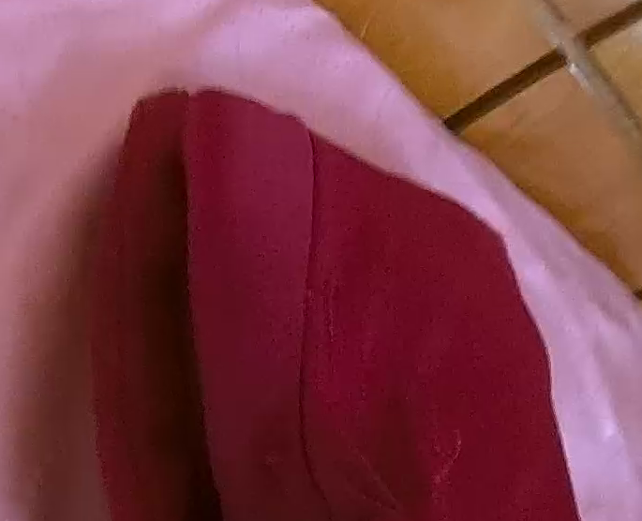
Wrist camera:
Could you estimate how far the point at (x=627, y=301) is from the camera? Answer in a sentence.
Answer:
The z-distance from the camera to the point at (x=627, y=301) is 656 millimeters.
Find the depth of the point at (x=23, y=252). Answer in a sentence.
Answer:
The camera sees the point at (x=23, y=252) at a depth of 202 millimeters.
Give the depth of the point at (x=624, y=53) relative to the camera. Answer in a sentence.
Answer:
The distance from the camera to the point at (x=624, y=53) is 471 millimeters.
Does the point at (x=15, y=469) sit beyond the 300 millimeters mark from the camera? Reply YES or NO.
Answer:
NO.
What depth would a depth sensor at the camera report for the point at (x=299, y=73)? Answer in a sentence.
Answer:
As far as I can tell, the point at (x=299, y=73) is 373 millimeters from the camera.
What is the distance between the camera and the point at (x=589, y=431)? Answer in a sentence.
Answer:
Measured from the camera, the point at (x=589, y=431) is 426 millimeters away.
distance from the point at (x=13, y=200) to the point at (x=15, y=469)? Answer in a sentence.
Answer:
The distance from the point at (x=13, y=200) to the point at (x=15, y=469) is 101 millimeters.
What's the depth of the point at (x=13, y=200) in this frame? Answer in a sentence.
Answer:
The image puts the point at (x=13, y=200) at a depth of 207 millimeters.
